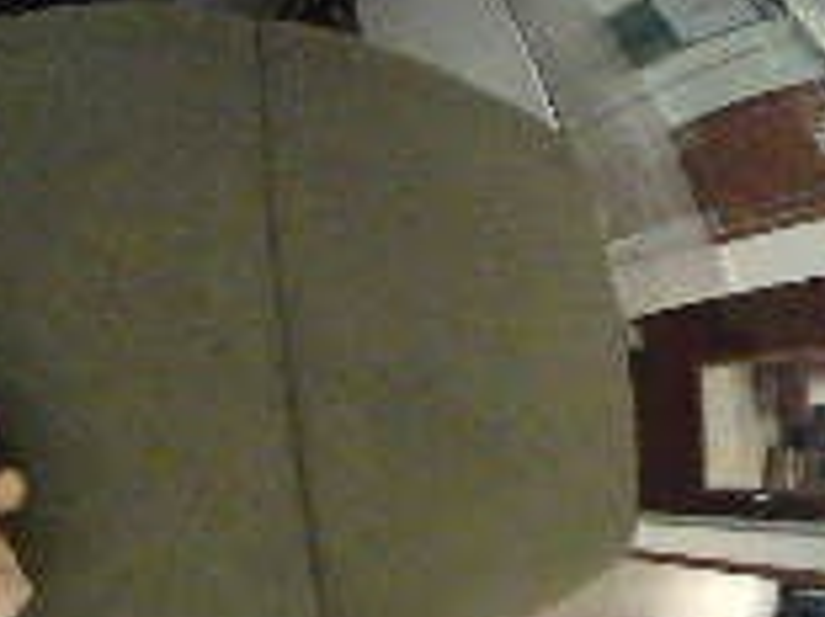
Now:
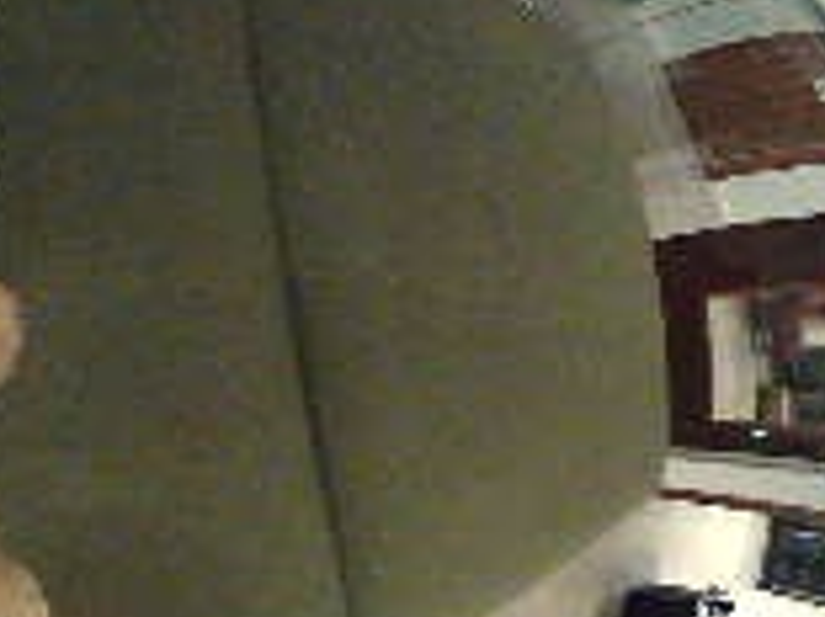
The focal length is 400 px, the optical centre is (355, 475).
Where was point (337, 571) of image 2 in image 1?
[312, 602]
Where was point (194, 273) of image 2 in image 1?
[211, 358]
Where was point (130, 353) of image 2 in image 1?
[159, 416]
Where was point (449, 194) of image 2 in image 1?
[426, 289]
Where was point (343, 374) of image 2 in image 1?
[324, 442]
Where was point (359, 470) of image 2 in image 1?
[334, 519]
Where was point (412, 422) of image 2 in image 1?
[382, 482]
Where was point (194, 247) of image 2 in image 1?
[212, 337]
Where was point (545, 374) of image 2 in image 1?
[510, 443]
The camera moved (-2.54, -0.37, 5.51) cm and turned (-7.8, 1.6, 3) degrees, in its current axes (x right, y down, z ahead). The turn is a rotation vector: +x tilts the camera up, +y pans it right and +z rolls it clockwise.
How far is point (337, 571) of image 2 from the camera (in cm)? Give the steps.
Match in image 1: (312, 602)
Lens distortion: small
Without the rotation = (312, 602) rotated by (7.8, -1.6, -3) degrees = (307, 547)
Shift in x = 307 - 337 = -30 px
Pixels from centre = 307 - 355 = -48 px
Depth = (focal length * move right - pixels from centre * move ahead) / shift = (400 * (-2.54) - (-48) * 5.51) / (-30) = (-1016 - (-264.48)) / (-30) = -751.52 / (-30) = 25.1 cm
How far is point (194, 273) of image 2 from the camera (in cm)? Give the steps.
Match in image 1: (211, 358)
Lens distortion: too large to triangulate
Depth ~ 18.1 cm
